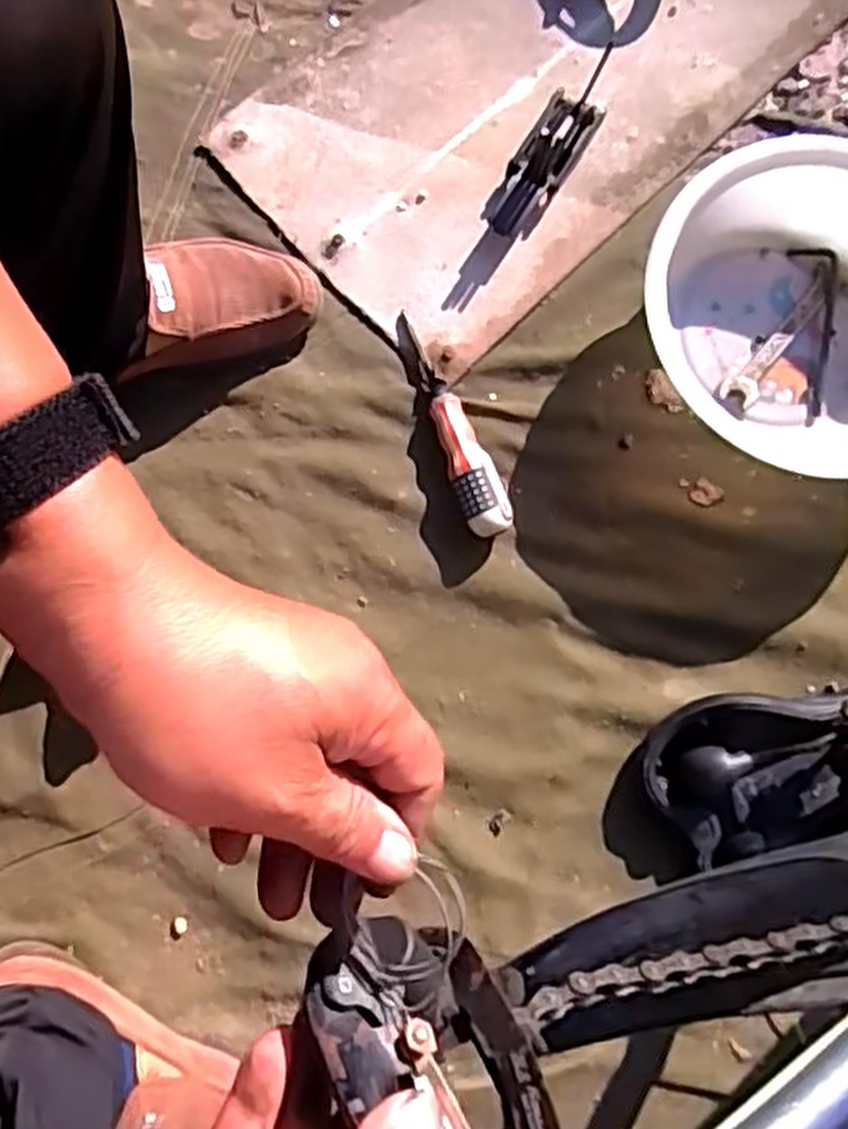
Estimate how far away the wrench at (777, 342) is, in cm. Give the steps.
Opposite edges: (828, 271), (719, 401)
True size across the view ~ 13.2 cm
Size in the image = sqrt((828 - 719)**2 + (401 - 271)**2) = 170 px
Focal length ~ 860 px
Depth = focal length * true size / size in the image = 860 * 13.2 / 170 = 66.8 cm
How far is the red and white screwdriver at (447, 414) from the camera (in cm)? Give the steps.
Opposite edges: (404, 314), (494, 539)
True size across the view ~ 18.9 cm
Size in the image = sqrt((494 - 404)**2 + (539 - 314)**2) = 242 px
Depth = focal length * true size / size in the image = 860 * 18.9 / 242 = 67.2 cm
